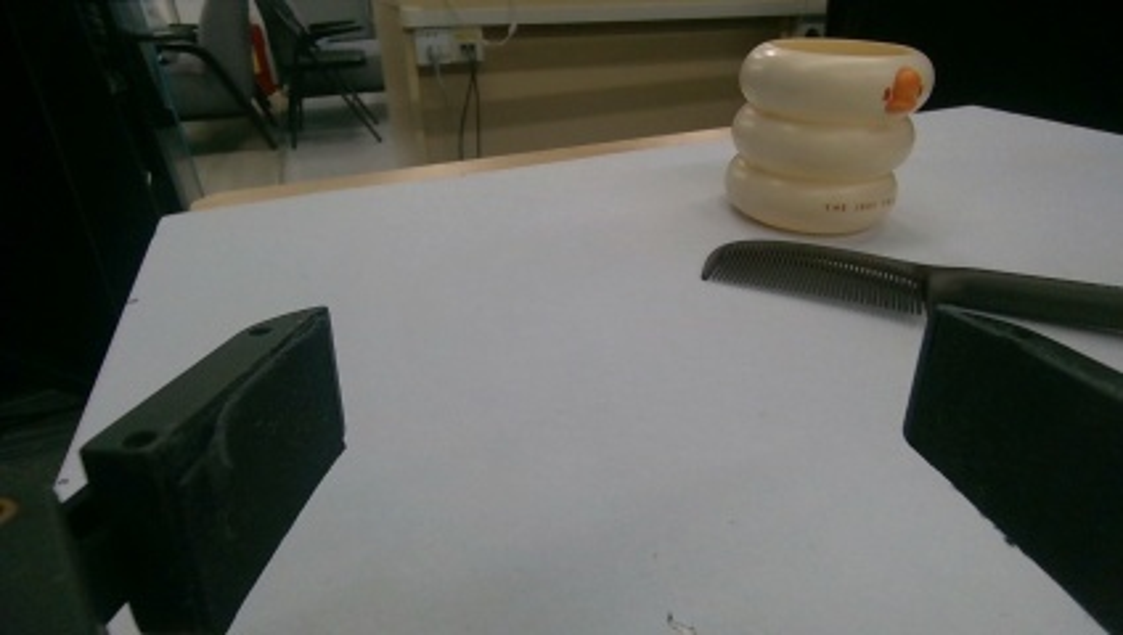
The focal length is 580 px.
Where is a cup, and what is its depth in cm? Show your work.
Pixel: (832, 88)
Endpoints: (735, 121), (911, 147)
Apparent span = sqrt((911 - 735)^2 + (147 - 121)^2) = 178 px
Physical span: about 9.8 cm
Distance from the camera = focal length * physical span / apparent span = 580 * 9.8 / 178 = 31.9 cm
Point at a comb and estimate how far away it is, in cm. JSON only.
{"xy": [793, 268], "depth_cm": 29.6}
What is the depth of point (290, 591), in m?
0.153
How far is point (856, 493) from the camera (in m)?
0.182
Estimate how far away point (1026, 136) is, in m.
0.540
